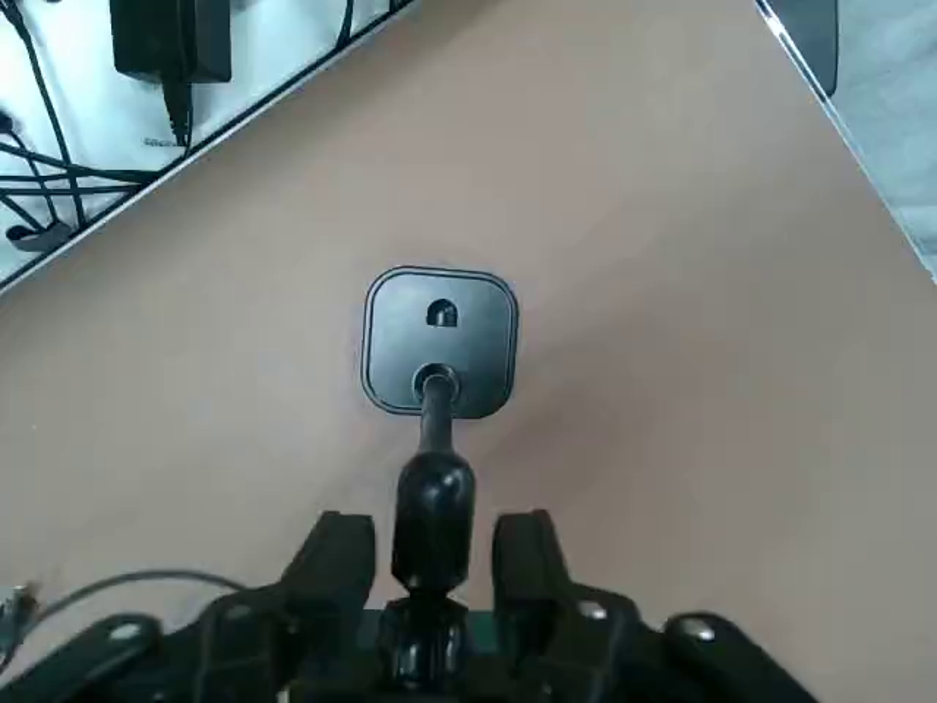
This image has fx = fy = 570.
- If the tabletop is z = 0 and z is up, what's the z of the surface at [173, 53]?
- 4.4 centimeters
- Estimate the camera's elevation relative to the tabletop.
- 48.0 centimeters
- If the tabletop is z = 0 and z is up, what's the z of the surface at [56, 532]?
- 0.0 centimeters
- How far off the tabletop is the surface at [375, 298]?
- 1.7 centimeters
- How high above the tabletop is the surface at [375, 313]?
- 1.6 centimeters
